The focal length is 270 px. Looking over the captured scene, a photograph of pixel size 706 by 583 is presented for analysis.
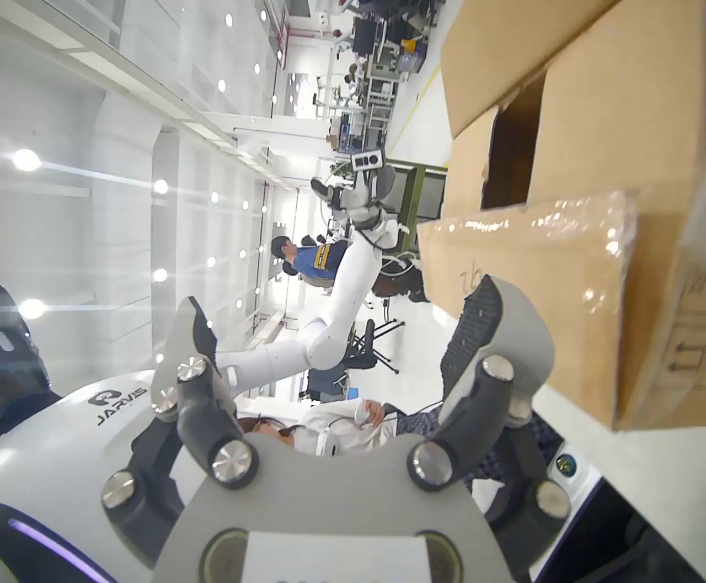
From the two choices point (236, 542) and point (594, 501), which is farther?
point (594, 501)

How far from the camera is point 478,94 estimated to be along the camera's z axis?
0.280 metres

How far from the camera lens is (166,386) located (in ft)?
0.267

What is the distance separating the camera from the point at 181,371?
0.080 meters

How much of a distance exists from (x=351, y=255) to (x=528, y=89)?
17.31 inches

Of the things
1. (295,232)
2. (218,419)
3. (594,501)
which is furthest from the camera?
(295,232)

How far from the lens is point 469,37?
268 millimetres

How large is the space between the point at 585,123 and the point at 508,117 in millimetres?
137

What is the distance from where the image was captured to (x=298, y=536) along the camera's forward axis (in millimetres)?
46

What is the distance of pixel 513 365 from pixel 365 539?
0.194 feet

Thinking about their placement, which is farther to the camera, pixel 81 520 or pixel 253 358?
pixel 253 358

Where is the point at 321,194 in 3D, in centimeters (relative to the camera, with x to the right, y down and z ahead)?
(-4.0, -15.4, 46.3)

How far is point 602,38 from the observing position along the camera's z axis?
0.132 metres

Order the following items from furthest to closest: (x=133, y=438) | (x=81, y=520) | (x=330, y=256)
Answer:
(x=330, y=256), (x=133, y=438), (x=81, y=520)

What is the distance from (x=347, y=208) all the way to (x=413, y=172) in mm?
1522

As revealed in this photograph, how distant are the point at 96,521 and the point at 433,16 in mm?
5109

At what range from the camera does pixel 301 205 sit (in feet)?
21.601

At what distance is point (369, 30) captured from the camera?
362.9cm

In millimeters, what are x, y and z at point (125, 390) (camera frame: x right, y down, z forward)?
(-287, 142, 333)

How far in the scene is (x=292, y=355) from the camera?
0.609m

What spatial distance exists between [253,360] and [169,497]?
0.558 meters

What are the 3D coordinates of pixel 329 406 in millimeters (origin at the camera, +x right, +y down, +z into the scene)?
(-65, 544, 1144)

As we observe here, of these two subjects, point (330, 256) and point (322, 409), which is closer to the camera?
point (322, 409)
